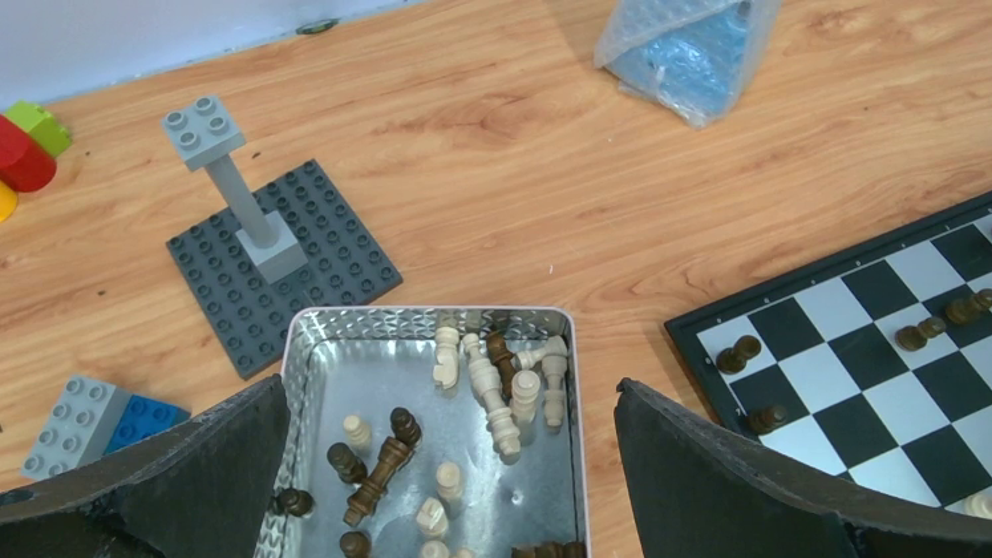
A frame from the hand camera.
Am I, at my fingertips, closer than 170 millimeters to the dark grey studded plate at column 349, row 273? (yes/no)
No.
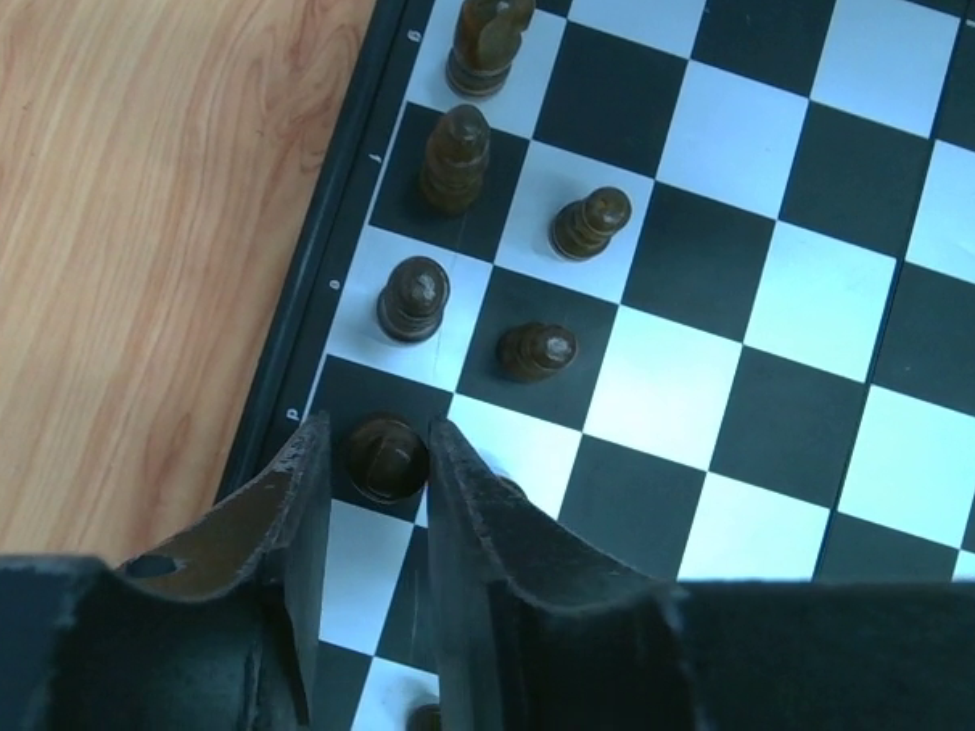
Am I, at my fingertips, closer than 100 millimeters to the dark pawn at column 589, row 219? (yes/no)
Yes.
